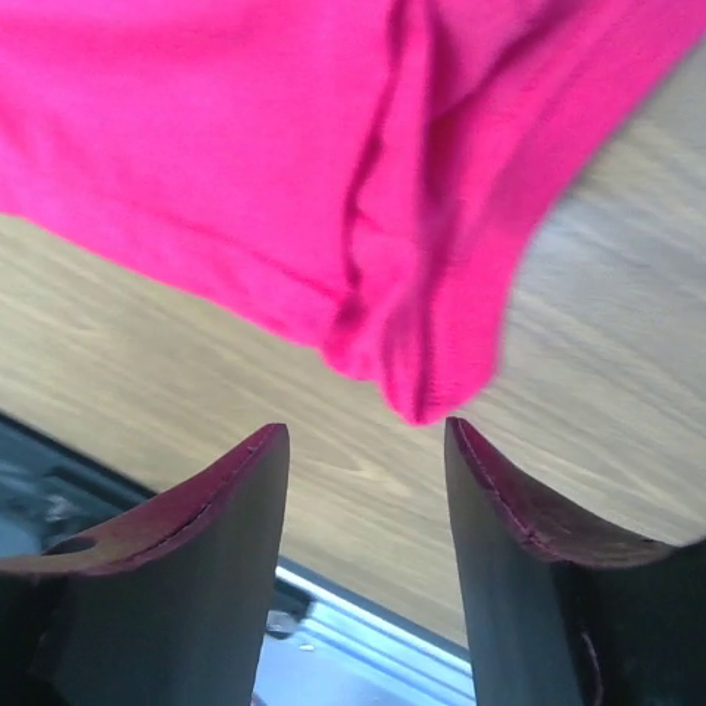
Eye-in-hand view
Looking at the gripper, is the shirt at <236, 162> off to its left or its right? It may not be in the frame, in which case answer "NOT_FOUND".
left

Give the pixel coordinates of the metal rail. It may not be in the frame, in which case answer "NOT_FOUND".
<353, 640>

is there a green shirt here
no

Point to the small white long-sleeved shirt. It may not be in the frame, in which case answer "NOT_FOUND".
NOT_FOUND

